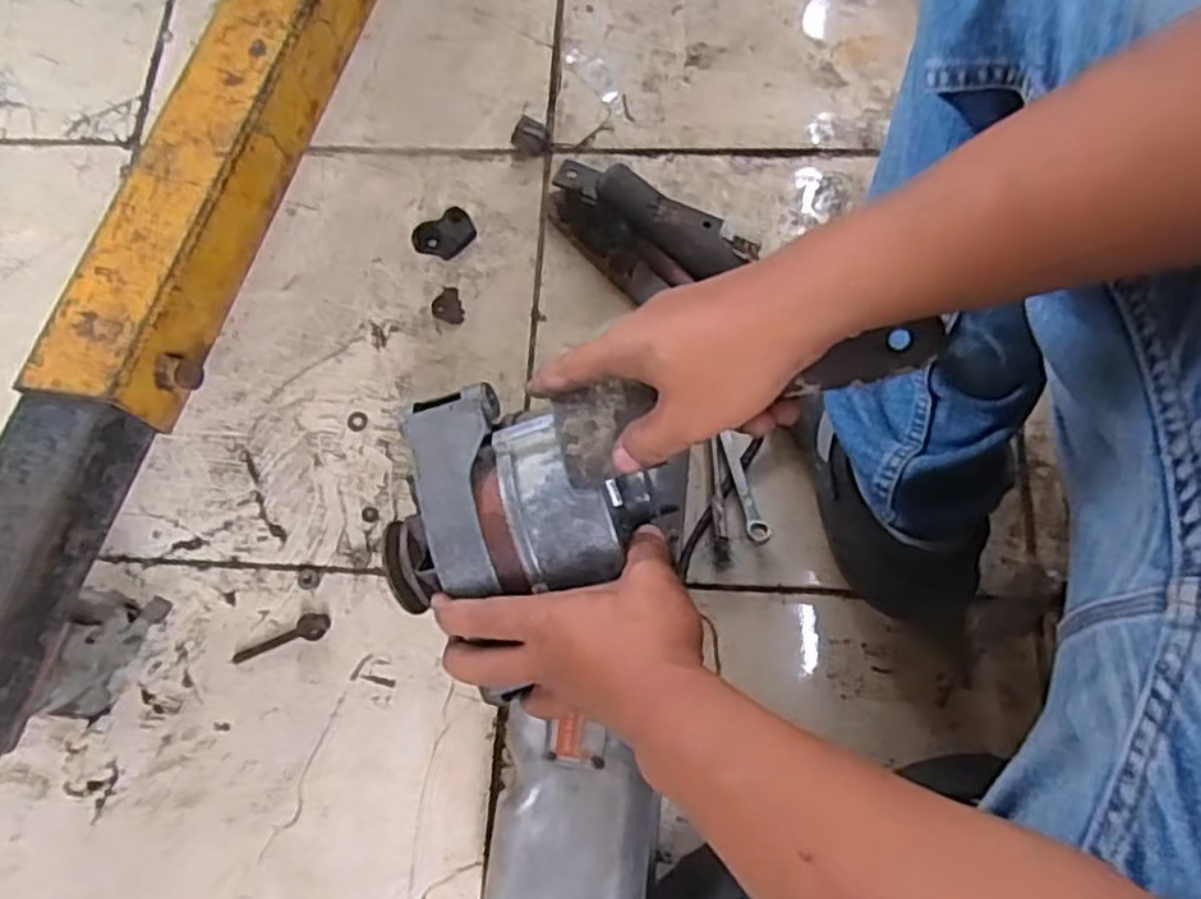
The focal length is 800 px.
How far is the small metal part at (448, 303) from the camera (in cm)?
72.3
